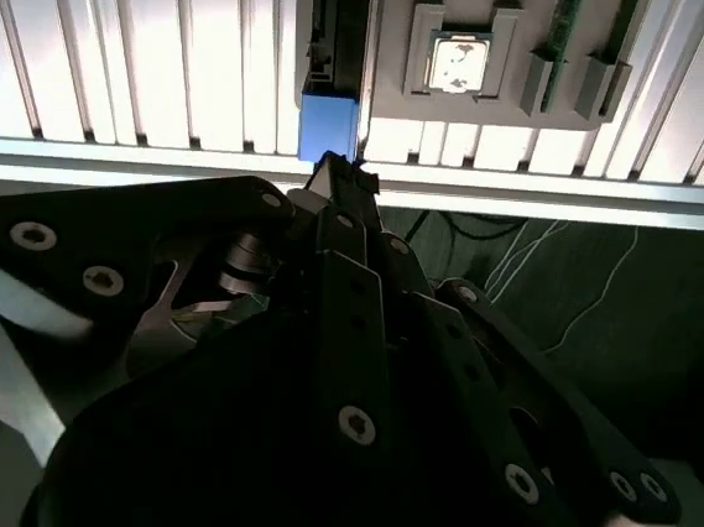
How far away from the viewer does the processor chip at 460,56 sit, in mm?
about 295mm
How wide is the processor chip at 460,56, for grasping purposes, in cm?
about 3.3cm
